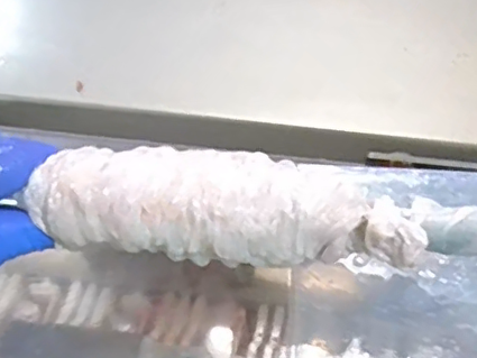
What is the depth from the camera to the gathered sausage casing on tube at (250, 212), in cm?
26.9
